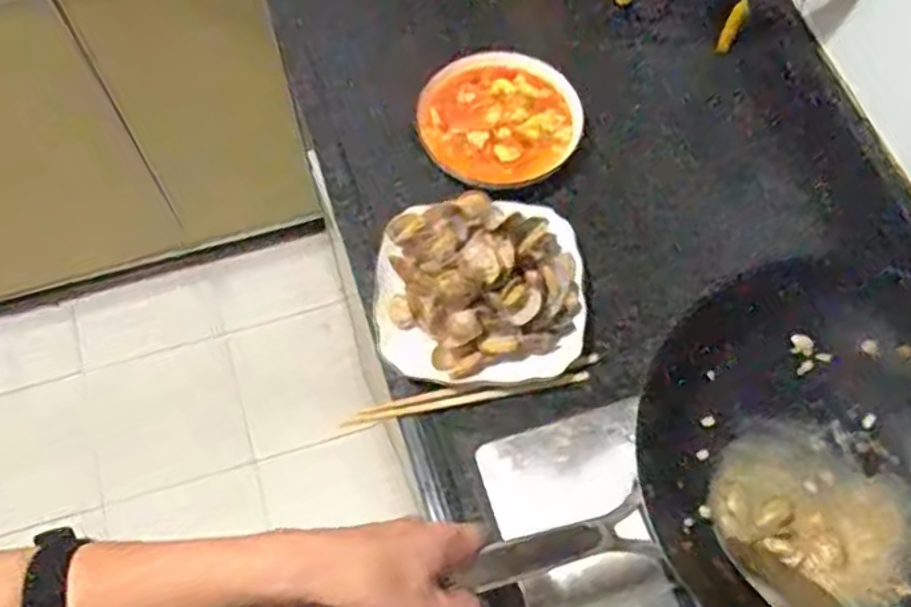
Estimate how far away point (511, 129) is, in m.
0.807
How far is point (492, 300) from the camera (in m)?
0.701
